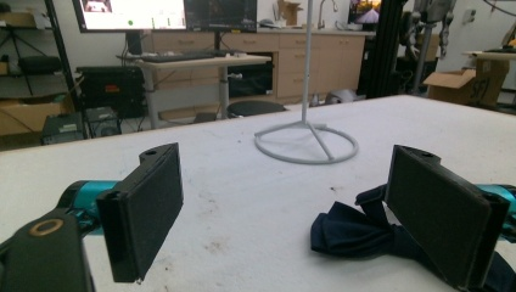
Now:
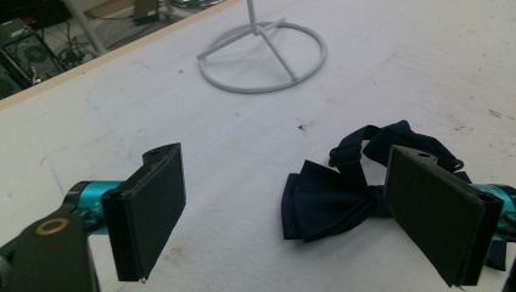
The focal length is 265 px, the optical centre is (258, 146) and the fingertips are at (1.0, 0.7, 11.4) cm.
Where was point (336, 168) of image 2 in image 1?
[360, 207]
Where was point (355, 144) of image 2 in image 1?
[378, 191]
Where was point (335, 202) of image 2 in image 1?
[358, 230]
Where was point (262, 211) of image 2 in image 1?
[293, 233]
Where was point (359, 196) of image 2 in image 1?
[380, 228]
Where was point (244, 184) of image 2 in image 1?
[279, 214]
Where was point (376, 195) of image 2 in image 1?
[394, 229]
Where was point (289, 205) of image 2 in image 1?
[317, 228]
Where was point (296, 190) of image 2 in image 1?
[324, 220]
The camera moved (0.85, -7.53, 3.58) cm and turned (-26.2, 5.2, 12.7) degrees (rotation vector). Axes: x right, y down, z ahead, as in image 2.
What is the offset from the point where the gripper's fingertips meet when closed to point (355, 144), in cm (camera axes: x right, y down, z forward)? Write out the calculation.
Same point in image 1: (378, 191)
Lens distortion: small
With the camera's turn undone = (378, 191) rotated by (26.2, -5.2, -12.7) degrees = (348, 43)
Parallax in y = 43 − 144 = -101 px
Pixels from centre = 43 − 146 = -103 px
Depth = (focal length × move down − pixels from centre × move ahead) ÷ parallax = (265 × (-7.53) − (-103) × 3.58) ÷ (-101) = (-1995.45 − (-368.74)) ÷ (-101) = -1626.71 ÷ (-101) = 16.1 cm
Right of the camera = (x − centre x) × depth ÷ focal length = (355 − 258) × 16.1 ÷ 265 = 5.9 cm
Down from the camera = (y − centre y) × depth ÷ focal length = (144 − 146) × 16.1 ÷ 265 = -0.1 cm
From the fingertips = (right, down, depth) − fingertips = (5.9, -0.1, 16.1) − (1.0, 0.7, 11.4) = (4.9, -0.8, 4.7) cm
Is that point where the fingertips would close? no
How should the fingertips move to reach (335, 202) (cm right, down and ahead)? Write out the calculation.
Same point in image 1: (358, 230)
Lens distortion: small
With the camera's turn undone = (358, 230) rotated by (26.2, -5.2, -12.7) degrees = (332, 86)
Parallax in y = 86 − 202 = -116 px
Pixels from centre = 86 − 146 = -60 px
Depth = (focal length × move down − pixels from centre × move ahead) ÷ parallax = (265 × (-7.53) − (-60) × 3.58) ÷ (-116) = (-1995.45 − (-214.8)) ÷ (-116) = -1780.65 ÷ (-116) = 15.4 cm
Right of the camera = (x − centre x) × depth ÷ focal length = (335 − 258) × 15.4 ÷ 265 = 4.5 cm
Down from the camera = (y − centre y) × depth ÷ focal length = (202 − 146) × 15.4 ÷ 265 = 3.3 cm
From the fingertips = (right, down, depth) − fingertips = (4.5, 3.3, 15.4) − (1.0, 0.7, 11.4) = (3.5, 2.6, 4.0) cm
Is that point where the fingertips would close? no
